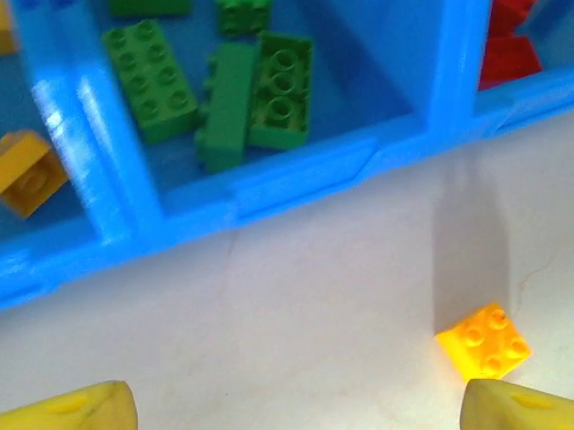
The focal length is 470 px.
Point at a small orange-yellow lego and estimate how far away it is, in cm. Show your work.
Position in the image: (484, 345)
Endpoints: (456, 365), (513, 325)
Span in pixels = √((513 - 456)² + (365 - 325)²) = 70 px
Physical span ≈ 3.5 cm
Depth = focal length × physical span / span in pixels = 470 × 3.5 / 70 = 23.5 cm
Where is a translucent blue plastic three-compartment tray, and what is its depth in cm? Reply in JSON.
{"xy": [393, 17], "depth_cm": 21.5}
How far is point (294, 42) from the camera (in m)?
0.265
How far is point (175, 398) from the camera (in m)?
0.218
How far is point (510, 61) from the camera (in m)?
0.288
